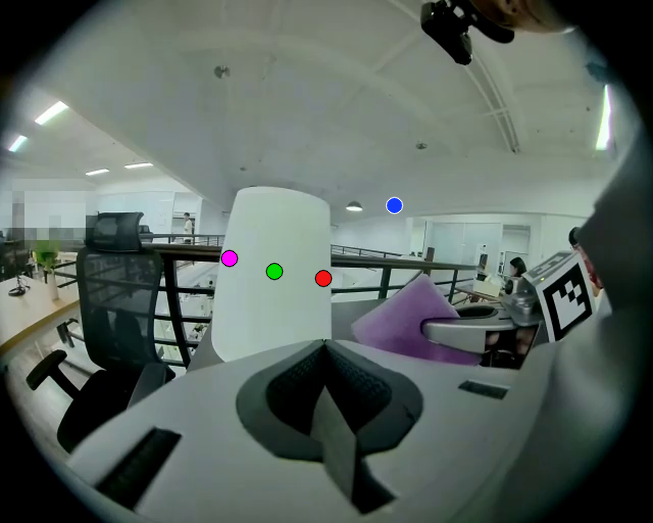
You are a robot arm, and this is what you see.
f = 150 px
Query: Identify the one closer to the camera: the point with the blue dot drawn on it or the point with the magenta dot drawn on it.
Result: the point with the magenta dot drawn on it
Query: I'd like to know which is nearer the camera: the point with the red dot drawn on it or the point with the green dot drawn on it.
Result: the point with the green dot drawn on it
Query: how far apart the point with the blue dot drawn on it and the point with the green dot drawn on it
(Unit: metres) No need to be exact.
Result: approx. 5.2 meters
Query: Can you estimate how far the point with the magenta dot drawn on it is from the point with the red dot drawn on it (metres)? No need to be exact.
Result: approx. 0.1 meters
